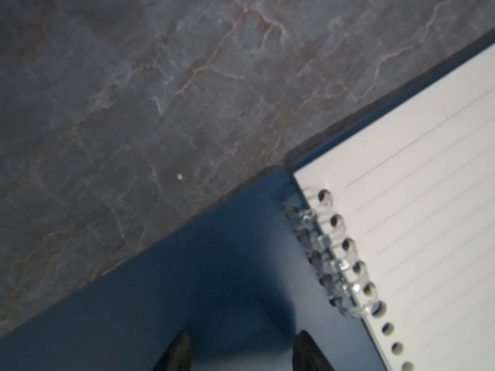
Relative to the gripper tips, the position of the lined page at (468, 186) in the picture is higher.
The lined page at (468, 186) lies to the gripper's right.
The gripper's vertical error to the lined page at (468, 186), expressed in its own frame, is 1.8in up.
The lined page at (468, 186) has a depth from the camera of 3.9in.
